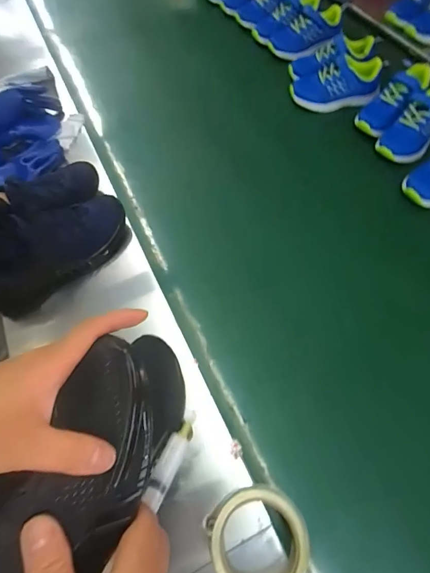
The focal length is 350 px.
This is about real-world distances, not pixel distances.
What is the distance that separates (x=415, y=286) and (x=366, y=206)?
0.603 ft

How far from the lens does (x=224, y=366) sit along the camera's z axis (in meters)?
0.88

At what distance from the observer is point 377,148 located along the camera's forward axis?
680 millimetres

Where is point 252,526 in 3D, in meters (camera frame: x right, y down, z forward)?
(0.043, 0.277, 0.418)

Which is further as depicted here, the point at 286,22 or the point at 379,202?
the point at 286,22

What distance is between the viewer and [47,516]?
0.671 ft

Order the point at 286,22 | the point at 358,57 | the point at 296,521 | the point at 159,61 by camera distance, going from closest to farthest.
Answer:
the point at 296,521 → the point at 358,57 → the point at 286,22 → the point at 159,61

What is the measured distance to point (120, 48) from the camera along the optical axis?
0.96 metres

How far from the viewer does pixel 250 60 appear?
88.0 centimetres

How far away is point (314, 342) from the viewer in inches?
31.37

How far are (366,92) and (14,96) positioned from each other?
28.88 inches

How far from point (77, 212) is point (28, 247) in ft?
0.29

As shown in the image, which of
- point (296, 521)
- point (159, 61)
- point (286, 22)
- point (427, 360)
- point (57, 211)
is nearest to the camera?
point (296, 521)

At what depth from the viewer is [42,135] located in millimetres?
718

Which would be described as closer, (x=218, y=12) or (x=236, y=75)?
(x=236, y=75)

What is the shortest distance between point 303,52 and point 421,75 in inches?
10.51

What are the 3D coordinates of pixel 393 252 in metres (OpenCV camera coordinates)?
(0.351, -0.067, 0.687)

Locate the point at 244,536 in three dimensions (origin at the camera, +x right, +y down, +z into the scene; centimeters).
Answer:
(3.4, 28.5, 41.3)

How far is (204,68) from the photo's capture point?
90.7 cm

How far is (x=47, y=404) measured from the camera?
212 mm

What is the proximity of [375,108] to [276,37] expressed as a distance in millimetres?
345

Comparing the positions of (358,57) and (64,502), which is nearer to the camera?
(64,502)

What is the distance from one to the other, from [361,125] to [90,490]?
0.76 metres
